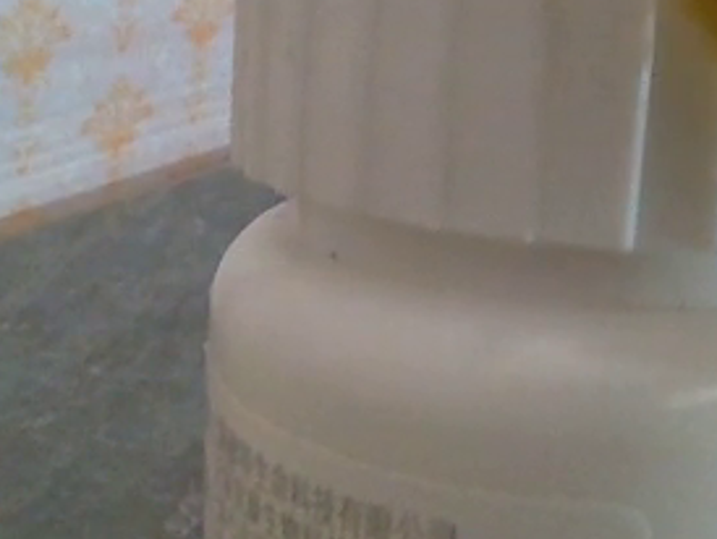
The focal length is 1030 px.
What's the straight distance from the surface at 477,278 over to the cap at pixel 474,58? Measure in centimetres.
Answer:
1.2cm.
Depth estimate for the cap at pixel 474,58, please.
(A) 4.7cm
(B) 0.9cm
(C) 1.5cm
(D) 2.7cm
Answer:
(A)
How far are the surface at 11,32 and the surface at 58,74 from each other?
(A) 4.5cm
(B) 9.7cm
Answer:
(A)
